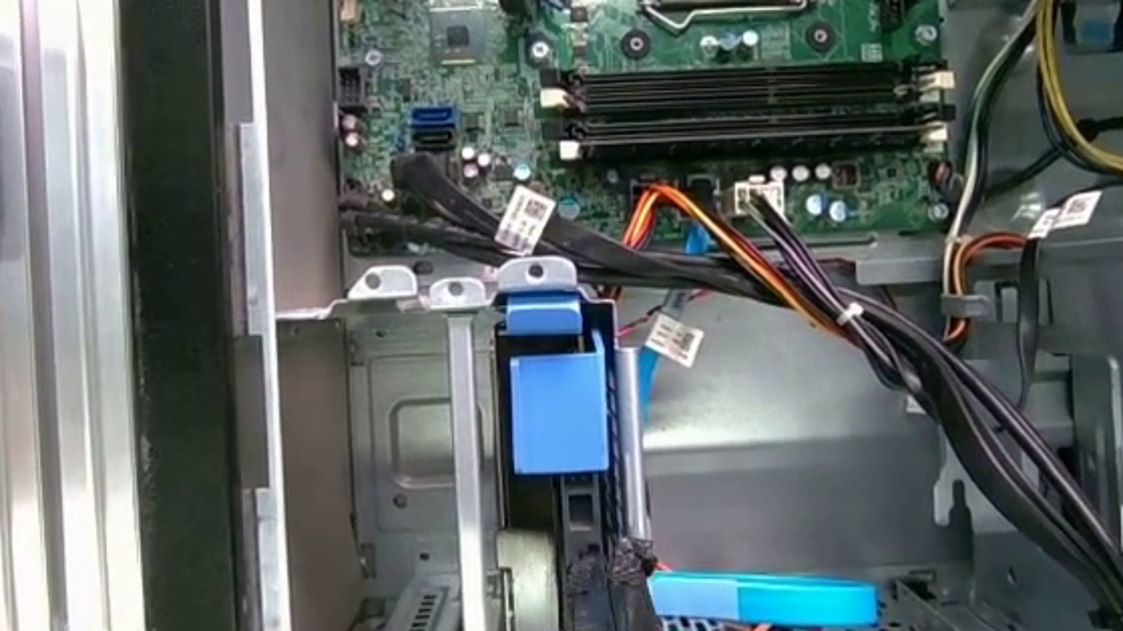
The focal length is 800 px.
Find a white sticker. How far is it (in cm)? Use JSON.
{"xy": [529, 212], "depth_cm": 24.5}
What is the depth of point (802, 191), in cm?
31.4
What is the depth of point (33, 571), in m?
0.33
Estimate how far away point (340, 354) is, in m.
0.32
